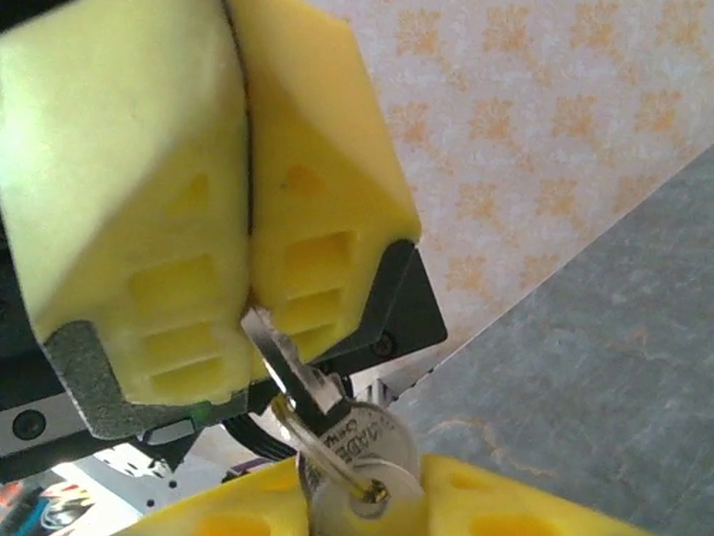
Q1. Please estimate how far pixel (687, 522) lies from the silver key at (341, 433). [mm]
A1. Around 312 mm

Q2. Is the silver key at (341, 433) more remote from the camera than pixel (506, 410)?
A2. No

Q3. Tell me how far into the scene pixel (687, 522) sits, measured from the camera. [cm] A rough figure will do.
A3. Around 30 cm

